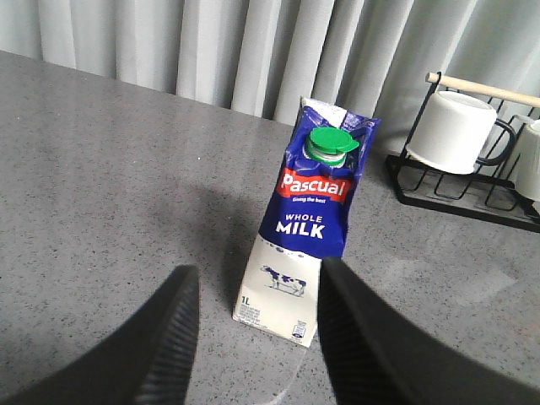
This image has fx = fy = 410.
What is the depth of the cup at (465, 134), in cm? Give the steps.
Real size ≈ 10.0 cm
Opposite edges: (448, 172), (481, 101)
Size in the image = √((481 - 448)² + (172 - 101)²) = 78 px
Distance from the camera = focal length × real size / size in the image = 410 × 10.0 / 78 = 52.6 cm
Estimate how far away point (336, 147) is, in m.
0.281
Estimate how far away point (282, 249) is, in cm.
31.3
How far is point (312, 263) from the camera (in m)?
0.317
